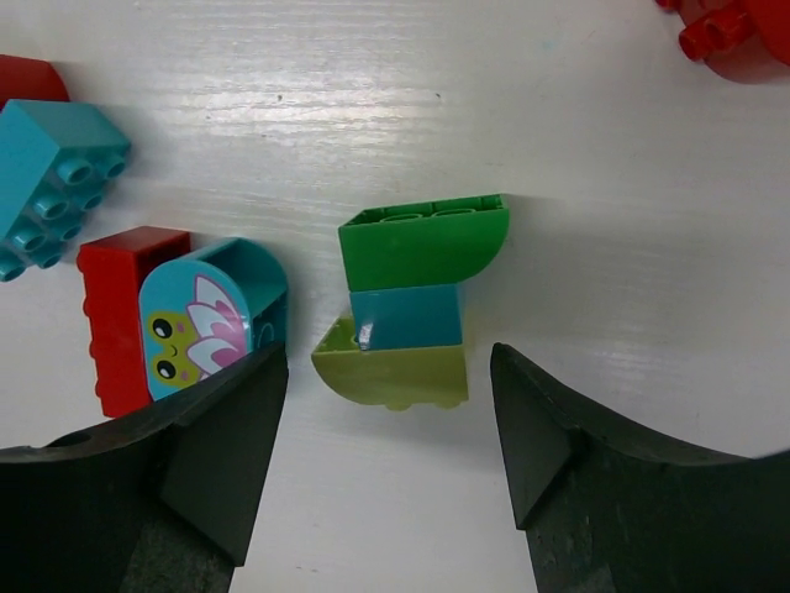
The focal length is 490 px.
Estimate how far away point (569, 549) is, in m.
0.08
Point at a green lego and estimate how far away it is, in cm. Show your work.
Location: (426, 243)
Opposite edges: (343, 253), (505, 235)
Size in the image = sqrt((505 - 343)^2 + (253 - 235)^2) = 163 px
Physical size ≈ 4.5 cm
Distance from the camera = focal length * physical size / size in the image = 490 * 4.5 / 163 = 13.5 cm
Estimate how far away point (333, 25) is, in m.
0.15
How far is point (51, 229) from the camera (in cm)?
16.8
